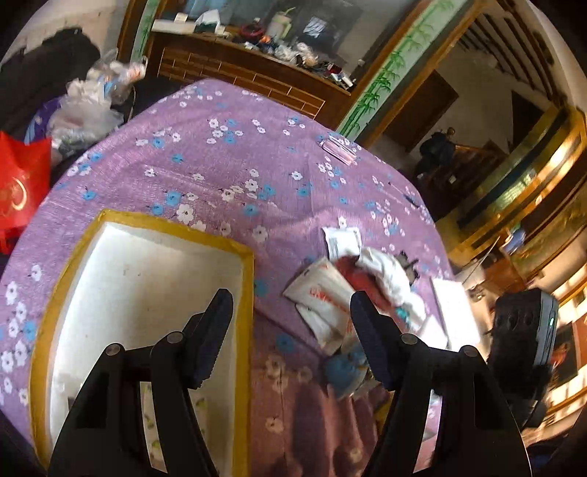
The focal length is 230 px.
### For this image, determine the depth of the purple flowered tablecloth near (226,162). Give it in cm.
36.3cm

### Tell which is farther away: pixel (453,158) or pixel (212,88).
pixel (453,158)

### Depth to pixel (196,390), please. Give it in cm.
16.2cm

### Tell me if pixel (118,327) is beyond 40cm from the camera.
no

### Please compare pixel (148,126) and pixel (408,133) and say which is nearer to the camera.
pixel (148,126)

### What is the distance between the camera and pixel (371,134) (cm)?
122.5cm

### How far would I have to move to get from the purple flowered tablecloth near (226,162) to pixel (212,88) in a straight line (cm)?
35.3cm

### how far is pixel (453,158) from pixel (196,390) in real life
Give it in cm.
359.6cm

